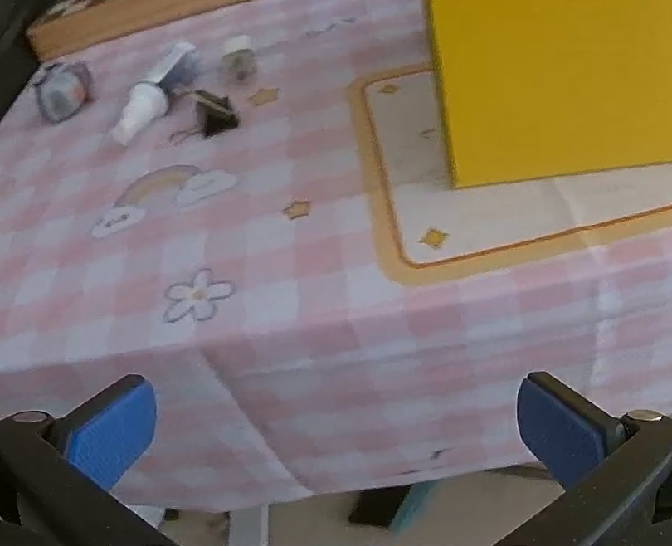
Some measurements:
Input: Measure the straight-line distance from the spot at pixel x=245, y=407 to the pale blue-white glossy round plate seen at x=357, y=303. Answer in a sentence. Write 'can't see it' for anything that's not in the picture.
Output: can't see it
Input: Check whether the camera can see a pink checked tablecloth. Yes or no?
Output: yes
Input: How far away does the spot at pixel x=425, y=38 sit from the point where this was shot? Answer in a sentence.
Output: The distance between the camera and the spot at pixel x=425, y=38 comes out to 46.0 centimeters.
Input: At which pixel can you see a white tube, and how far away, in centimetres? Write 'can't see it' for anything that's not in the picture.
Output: x=152, y=104, 44.2 centimeters
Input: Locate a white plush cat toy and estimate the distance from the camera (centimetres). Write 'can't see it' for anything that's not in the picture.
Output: can't see it
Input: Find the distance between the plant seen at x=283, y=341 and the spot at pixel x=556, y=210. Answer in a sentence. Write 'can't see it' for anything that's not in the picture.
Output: can't see it
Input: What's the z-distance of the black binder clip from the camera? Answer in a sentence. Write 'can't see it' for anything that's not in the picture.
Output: The camera sees the black binder clip at a depth of 41.9 centimeters.
